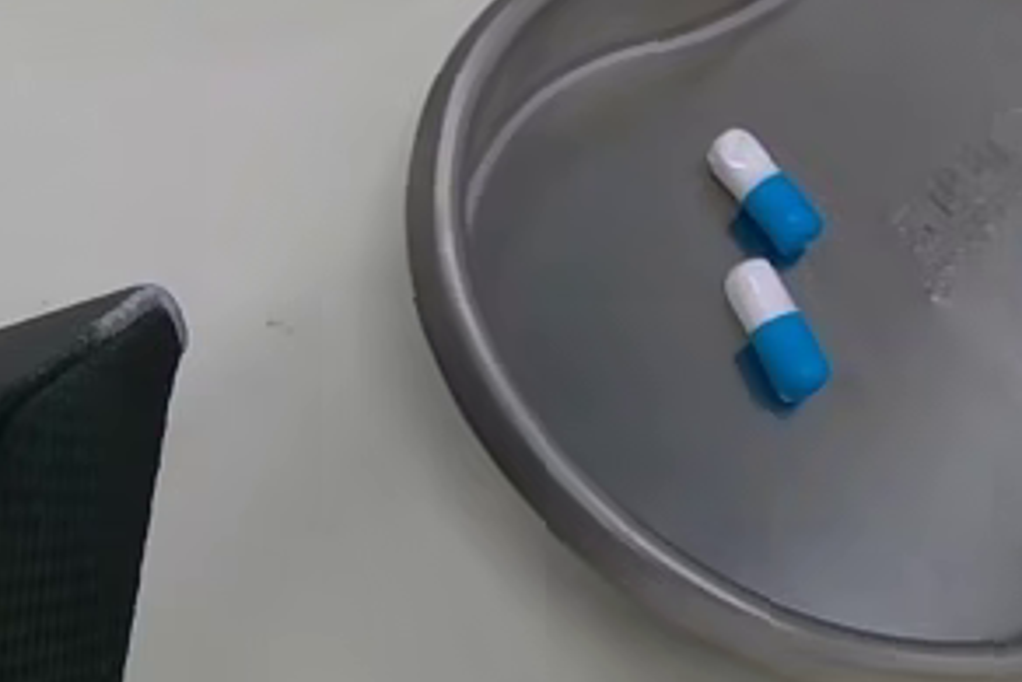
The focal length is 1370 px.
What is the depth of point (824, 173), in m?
0.201
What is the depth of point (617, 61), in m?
0.199
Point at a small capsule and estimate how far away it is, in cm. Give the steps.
Pixel: (782, 344)
Edge pixels: (743, 264), (811, 398)
Apparent size = √((811 - 743)² + (398 - 264)²) = 150 px
True size ≈ 2.0 cm
Depth = focal length · true size / apparent size = 1370 · 2.0 / 150 = 18.3 cm
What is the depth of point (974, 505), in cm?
18.4
